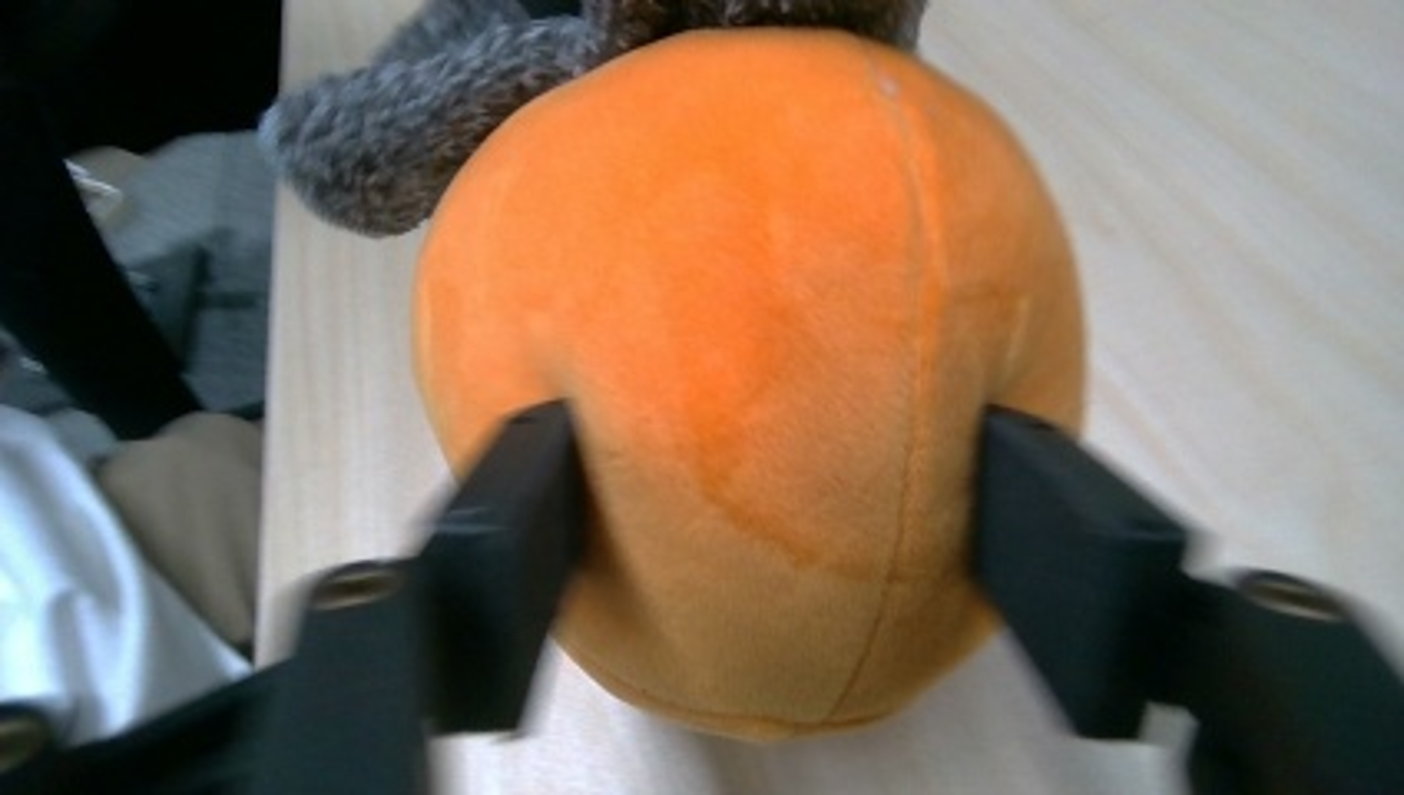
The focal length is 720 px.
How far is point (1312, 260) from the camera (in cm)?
20.6
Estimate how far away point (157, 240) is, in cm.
134.1
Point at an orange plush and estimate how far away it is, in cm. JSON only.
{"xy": [746, 260], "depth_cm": 8.1}
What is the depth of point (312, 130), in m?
0.14
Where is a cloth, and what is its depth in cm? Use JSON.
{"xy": [110, 650], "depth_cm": 23.0}
